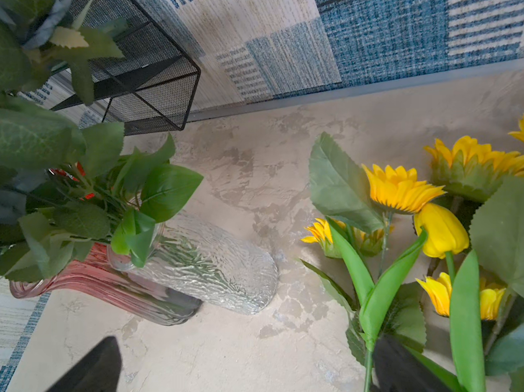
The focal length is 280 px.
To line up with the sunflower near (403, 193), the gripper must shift right.
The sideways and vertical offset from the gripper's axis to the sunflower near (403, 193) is 5.4 inches to the right and 0.9 inches down.
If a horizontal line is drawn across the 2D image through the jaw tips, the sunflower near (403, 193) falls above it.
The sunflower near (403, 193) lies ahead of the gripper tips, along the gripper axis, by 6.5 inches.
